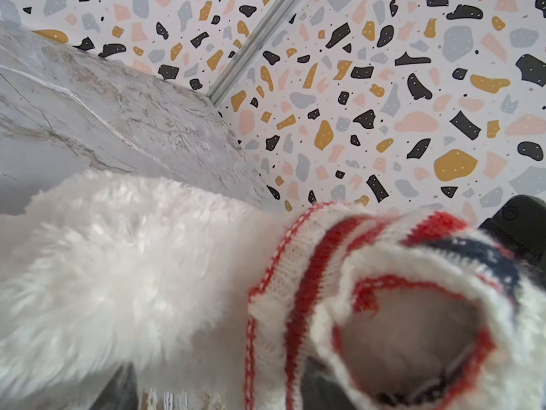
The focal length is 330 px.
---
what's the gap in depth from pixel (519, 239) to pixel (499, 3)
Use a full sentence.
The camera's distance to pixel (499, 3) is greater than its distance to pixel (519, 239) by 0.458 m.
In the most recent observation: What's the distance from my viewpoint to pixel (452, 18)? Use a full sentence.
Pixel (452, 18) appears at a camera distance of 0.686 m.
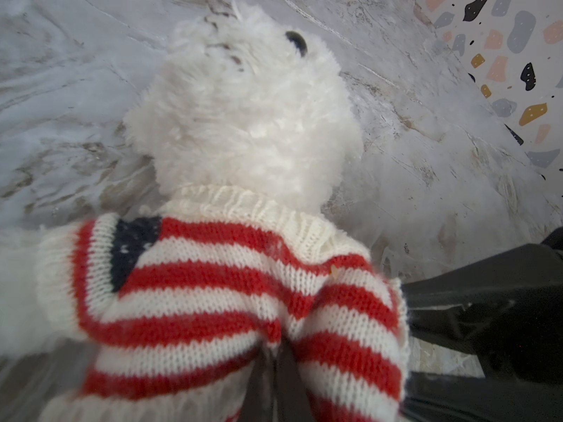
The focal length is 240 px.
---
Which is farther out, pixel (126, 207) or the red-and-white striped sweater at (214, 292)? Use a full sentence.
Of pixel (126, 207) and the red-and-white striped sweater at (214, 292), the more remote from the camera is pixel (126, 207).
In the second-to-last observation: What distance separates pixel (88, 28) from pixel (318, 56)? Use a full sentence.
The Euclidean distance from pixel (88, 28) to pixel (318, 56) measures 0.496 m.
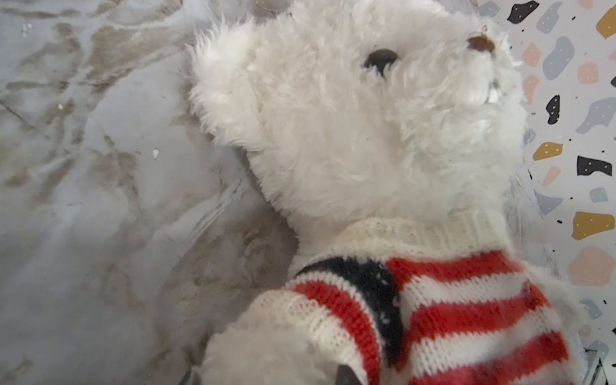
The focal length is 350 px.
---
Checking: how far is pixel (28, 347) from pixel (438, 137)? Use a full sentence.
The segment joining pixel (28, 347) and pixel (438, 137) has a length of 0.145 m.
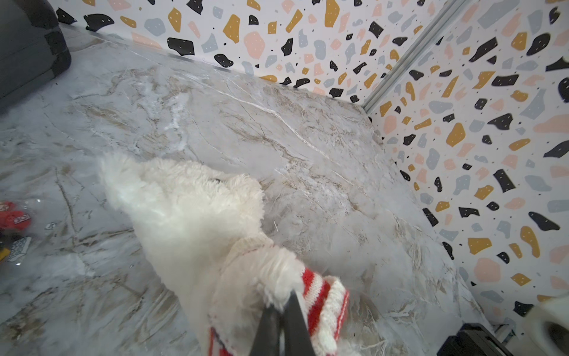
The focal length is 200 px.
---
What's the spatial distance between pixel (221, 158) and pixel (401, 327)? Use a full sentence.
The distance of pixel (221, 158) from pixel (401, 327) is about 0.437 m.
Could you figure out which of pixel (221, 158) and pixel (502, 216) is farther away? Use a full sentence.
As for pixel (221, 158) and pixel (502, 216), the farther away is pixel (502, 216).
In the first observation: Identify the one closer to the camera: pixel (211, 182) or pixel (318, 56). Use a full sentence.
Comparing how far pixel (211, 182) and pixel (318, 56) are from the camera, the nearer is pixel (211, 182).
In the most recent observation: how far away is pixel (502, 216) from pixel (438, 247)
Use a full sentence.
The Euclidean distance from pixel (438, 247) to pixel (502, 216) measures 0.169 m.
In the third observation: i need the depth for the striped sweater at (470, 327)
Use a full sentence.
The striped sweater at (470, 327) sits 0.116 m from the camera.
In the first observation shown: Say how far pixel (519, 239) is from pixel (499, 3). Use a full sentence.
In the real scene, pixel (519, 239) and pixel (499, 3) are separated by 0.641 m, point to point.
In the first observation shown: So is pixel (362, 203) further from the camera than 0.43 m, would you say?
Yes.
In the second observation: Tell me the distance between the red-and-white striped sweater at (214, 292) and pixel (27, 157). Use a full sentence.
The actual distance between the red-and-white striped sweater at (214, 292) and pixel (27, 157) is close to 0.149 m.
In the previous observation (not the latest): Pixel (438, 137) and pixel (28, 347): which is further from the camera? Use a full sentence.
Comparing how far pixel (438, 137) and pixel (28, 347) are from the camera, the farther is pixel (438, 137).
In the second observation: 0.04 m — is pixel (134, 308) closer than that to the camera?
No.
